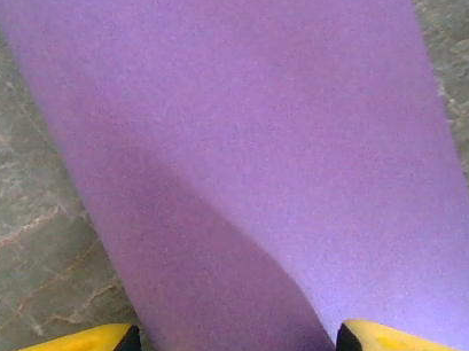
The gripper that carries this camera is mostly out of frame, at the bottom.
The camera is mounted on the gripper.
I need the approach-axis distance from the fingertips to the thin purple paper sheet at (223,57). 3.3 cm or so.
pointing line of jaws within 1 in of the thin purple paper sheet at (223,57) No.
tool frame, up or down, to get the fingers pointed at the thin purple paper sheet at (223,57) Shift up.
